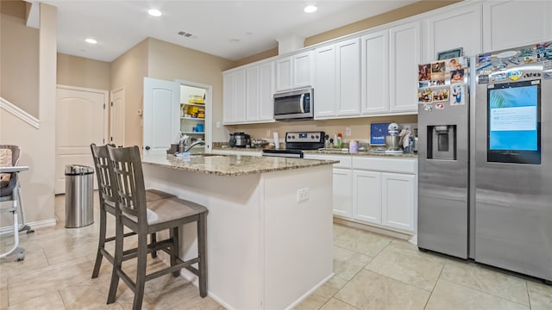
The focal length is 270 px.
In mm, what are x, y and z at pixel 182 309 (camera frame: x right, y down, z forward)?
(-599, 990, 1711)

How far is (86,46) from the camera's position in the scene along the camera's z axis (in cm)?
484

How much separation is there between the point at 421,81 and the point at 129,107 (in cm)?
468

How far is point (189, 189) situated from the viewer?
2025 mm

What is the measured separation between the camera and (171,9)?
3451mm

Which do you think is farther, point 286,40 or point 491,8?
point 286,40

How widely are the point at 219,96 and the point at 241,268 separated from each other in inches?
170

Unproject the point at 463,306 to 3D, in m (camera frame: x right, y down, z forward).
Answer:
(1.22, 0.99, 1.74)

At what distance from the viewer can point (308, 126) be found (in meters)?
4.45

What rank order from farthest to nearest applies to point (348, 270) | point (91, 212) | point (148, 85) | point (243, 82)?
point (243, 82) > point (148, 85) > point (91, 212) > point (348, 270)

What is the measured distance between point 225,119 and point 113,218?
2.66 metres

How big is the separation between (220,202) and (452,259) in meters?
2.17

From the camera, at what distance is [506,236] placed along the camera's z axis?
2141 millimetres

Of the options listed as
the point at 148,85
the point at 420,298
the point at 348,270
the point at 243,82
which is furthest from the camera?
the point at 243,82

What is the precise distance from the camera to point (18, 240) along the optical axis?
2.62 m

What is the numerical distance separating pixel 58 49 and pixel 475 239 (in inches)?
273

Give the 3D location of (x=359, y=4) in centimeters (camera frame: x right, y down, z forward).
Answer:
(103, -186, 331)

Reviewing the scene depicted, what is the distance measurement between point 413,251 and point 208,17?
3809mm

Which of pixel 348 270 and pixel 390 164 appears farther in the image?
pixel 390 164

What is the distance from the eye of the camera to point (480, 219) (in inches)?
88.7

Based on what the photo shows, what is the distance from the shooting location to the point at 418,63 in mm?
2977

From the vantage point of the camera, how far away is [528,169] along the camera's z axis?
2.05 meters
